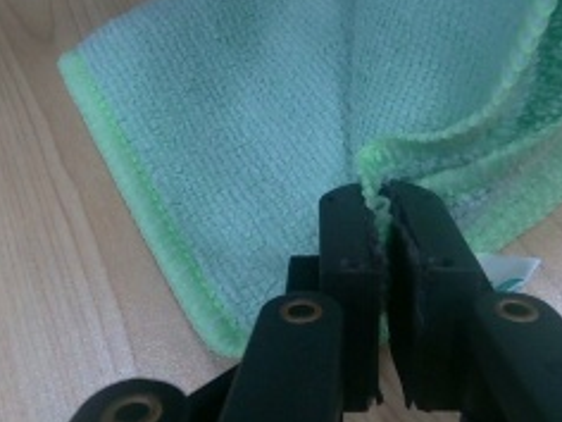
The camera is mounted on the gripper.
I want to know how far the cloth at pixel (303, 56) is from the camera.
The camera is 127 millimeters from the cloth at pixel (303, 56).
I want to know how far the spot at pixel (86, 211) is from the camera.
The camera is 150 millimeters from the spot at pixel (86, 211).
I want to know how far the spot at pixel (556, 146) is from the camera.
The camera is 92 millimeters from the spot at pixel (556, 146).
